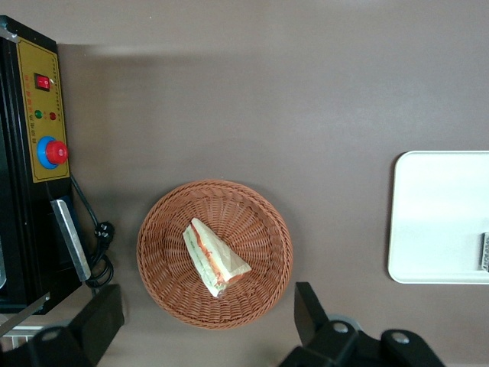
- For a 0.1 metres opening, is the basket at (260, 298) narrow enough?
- no
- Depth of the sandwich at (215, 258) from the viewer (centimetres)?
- 51.2 centimetres
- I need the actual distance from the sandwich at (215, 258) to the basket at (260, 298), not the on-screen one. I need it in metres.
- 0.144 metres
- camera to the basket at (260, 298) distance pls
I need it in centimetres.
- 58.3 centimetres
